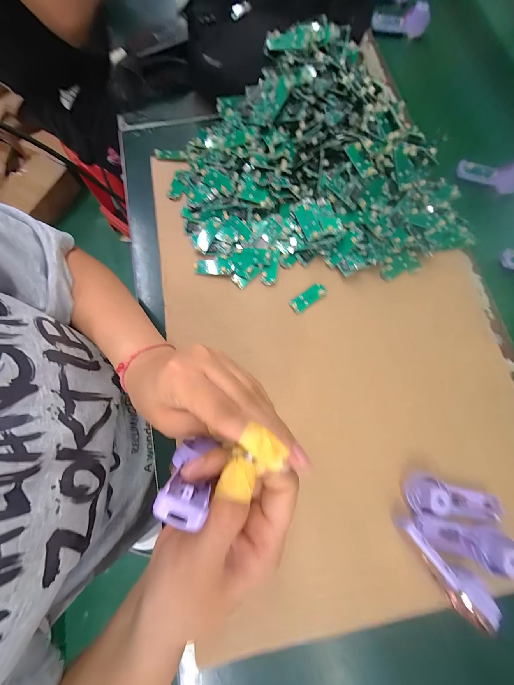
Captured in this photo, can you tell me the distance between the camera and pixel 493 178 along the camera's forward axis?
1.115 feet

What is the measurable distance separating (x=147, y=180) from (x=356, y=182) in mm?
336

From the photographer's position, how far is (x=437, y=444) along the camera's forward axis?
0.266 m

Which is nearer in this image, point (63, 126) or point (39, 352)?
point (39, 352)

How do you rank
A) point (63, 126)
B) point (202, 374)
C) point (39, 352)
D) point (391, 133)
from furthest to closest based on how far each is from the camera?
1. point (63, 126)
2. point (391, 133)
3. point (39, 352)
4. point (202, 374)

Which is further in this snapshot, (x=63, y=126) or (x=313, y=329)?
(x=63, y=126)

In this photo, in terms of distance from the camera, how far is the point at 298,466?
129 millimetres

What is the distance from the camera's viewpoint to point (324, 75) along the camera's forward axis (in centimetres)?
28.1

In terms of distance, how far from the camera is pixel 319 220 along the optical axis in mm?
277

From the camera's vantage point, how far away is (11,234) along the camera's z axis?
0.641ft

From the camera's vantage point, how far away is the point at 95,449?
0.204 metres

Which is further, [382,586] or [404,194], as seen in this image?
[404,194]

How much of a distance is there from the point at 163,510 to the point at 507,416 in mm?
382

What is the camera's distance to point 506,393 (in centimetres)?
27.6

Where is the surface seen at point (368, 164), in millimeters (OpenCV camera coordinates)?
(127, -205, 264)

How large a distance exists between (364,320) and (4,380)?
1.110 ft

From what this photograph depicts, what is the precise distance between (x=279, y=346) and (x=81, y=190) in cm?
132.3

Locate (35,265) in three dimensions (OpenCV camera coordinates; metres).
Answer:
(-0.201, -0.070, 0.208)

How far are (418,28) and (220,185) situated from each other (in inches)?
21.10

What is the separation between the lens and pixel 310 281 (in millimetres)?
294

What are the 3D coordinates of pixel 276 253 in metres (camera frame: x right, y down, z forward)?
(0.025, -0.114, 0.295)

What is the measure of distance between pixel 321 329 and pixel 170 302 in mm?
189

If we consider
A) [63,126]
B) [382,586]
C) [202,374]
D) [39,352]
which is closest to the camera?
[202,374]
